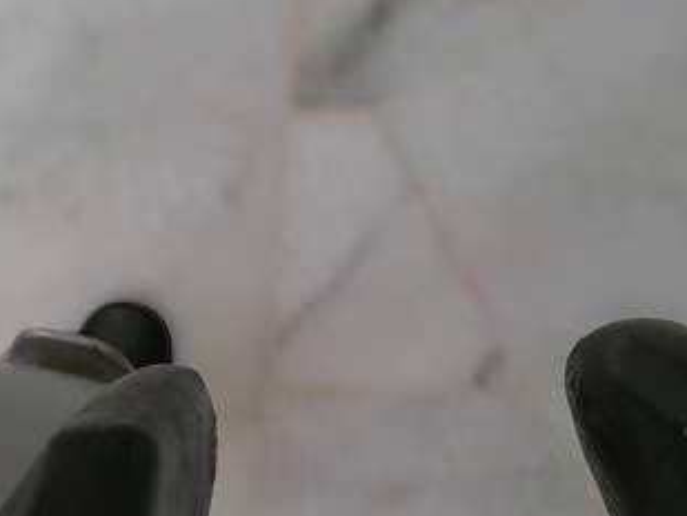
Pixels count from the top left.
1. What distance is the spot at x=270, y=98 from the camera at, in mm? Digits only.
622
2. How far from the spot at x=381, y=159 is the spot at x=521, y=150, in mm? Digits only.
99
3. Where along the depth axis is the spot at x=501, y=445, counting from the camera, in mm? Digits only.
660
